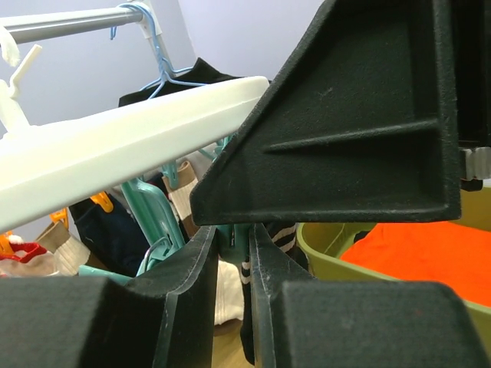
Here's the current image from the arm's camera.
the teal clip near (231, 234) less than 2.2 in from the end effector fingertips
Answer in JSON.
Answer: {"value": true}
